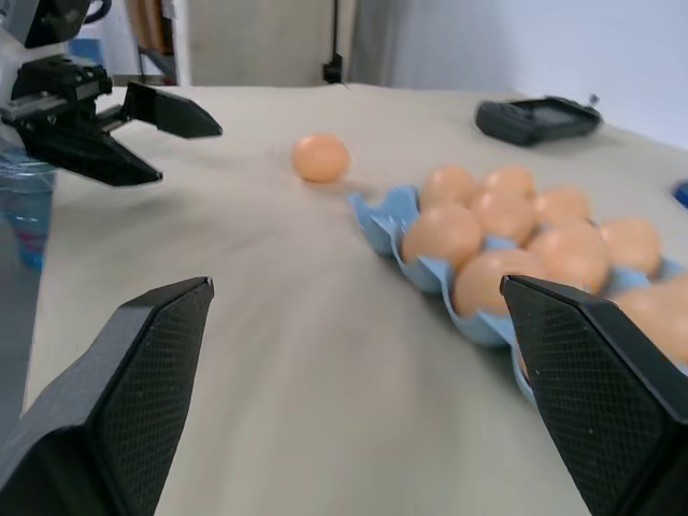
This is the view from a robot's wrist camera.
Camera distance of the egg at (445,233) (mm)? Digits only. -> 233
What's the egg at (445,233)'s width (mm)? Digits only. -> 40
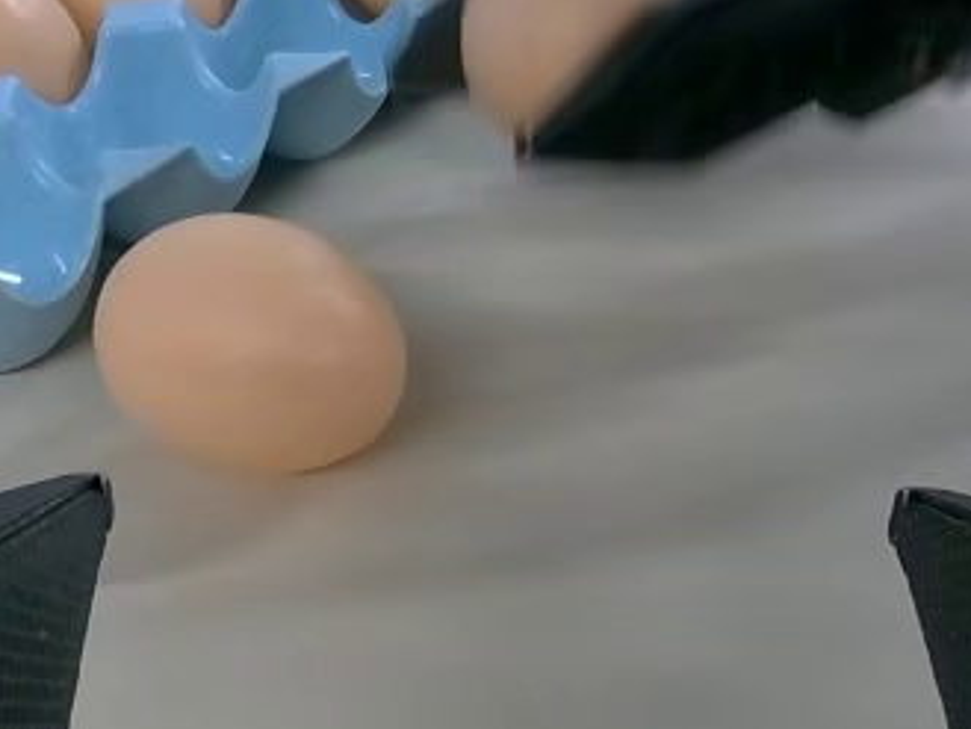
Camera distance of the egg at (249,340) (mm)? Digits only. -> 174
